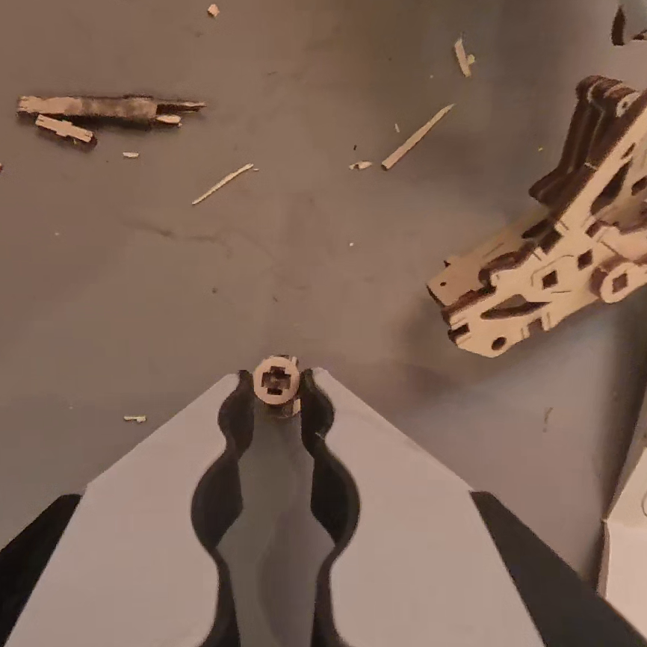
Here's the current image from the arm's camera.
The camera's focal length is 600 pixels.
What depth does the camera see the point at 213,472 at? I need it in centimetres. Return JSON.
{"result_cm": 9.5}
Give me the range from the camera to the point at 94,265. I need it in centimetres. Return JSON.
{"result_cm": 17.9}
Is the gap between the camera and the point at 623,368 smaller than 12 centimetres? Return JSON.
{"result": false}
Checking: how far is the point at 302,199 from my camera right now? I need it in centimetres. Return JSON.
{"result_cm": 18.5}
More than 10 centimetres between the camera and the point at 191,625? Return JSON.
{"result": false}
